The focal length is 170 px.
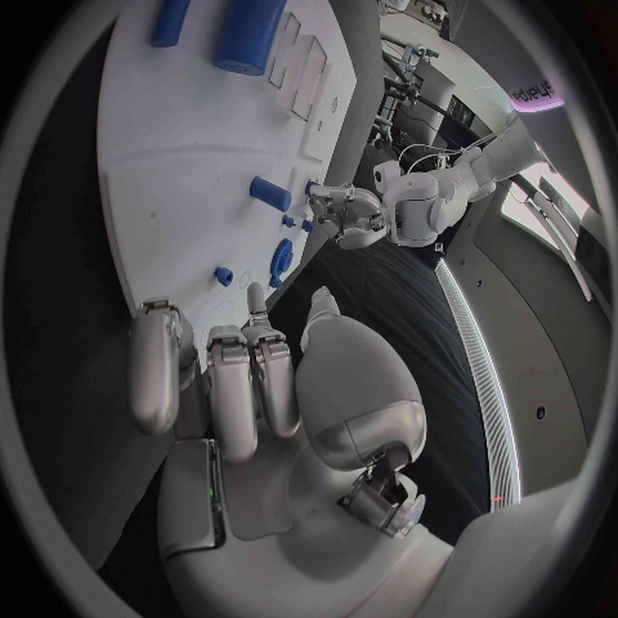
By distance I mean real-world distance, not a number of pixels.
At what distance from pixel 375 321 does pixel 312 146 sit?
1.071 m

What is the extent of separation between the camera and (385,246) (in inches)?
80.84

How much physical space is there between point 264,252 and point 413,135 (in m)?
1.728

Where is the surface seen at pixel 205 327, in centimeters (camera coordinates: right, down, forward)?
(-11.3, 1.7, 18.0)

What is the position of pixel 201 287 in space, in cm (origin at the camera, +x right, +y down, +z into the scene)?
(-8.8, -1.4, 13.3)

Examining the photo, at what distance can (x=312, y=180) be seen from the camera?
269mm

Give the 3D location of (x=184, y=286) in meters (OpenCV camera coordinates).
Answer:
(-0.091, -0.014, 0.114)

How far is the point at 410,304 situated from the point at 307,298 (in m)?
1.092

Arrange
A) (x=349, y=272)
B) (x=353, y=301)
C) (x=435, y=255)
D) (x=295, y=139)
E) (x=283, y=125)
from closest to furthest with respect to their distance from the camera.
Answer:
1. (x=283, y=125)
2. (x=295, y=139)
3. (x=353, y=301)
4. (x=349, y=272)
5. (x=435, y=255)

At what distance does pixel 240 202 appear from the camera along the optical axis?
13.4 centimetres

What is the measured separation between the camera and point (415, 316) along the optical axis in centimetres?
138.5

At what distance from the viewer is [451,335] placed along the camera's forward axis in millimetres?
1489

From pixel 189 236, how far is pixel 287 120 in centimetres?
14.3

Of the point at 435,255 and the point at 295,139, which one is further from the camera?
the point at 435,255

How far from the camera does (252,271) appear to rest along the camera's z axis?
23.6cm

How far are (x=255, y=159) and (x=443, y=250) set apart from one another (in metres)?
3.499

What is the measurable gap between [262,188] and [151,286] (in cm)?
10.6

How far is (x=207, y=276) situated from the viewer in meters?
0.136

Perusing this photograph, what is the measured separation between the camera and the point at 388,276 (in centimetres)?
159.5

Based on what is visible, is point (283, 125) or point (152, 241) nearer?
point (152, 241)

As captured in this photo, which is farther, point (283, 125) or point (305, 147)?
point (305, 147)

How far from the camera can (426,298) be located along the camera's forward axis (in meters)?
1.715

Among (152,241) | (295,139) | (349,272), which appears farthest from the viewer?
(349,272)
